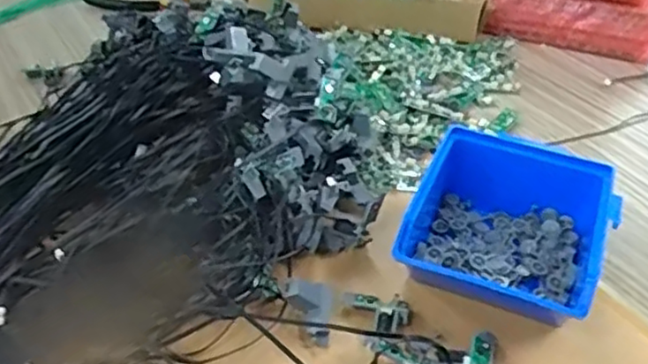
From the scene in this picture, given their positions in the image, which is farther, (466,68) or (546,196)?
(466,68)

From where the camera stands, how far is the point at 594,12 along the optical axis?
0.75 m

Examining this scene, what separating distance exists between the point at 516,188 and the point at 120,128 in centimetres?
29.1

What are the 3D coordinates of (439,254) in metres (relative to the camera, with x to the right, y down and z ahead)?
(0.076, 0.048, 0.443)

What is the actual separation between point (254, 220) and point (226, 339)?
79 millimetres

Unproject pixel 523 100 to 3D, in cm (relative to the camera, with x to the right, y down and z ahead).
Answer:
(19.6, -8.0, 66.2)

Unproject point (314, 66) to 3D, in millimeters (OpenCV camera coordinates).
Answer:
(-7, -91, 531)

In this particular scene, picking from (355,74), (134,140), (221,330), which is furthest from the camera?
(355,74)

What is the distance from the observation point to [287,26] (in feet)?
2.00

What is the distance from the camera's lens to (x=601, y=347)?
41.3 cm

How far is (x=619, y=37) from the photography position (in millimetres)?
755

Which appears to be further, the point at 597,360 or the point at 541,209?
the point at 541,209

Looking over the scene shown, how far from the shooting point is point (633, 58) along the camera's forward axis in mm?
759

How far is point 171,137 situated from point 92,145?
0.207 feet

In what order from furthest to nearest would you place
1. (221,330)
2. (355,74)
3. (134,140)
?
(355,74), (134,140), (221,330)

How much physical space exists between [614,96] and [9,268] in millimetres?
577

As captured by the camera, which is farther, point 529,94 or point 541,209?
point 529,94

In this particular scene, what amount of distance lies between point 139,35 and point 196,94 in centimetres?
12.9

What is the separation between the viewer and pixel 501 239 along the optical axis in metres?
0.48

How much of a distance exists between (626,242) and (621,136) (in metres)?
0.17

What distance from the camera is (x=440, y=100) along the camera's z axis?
0.65 m

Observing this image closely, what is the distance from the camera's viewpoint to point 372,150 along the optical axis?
0.53m

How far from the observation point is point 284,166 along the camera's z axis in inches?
17.49
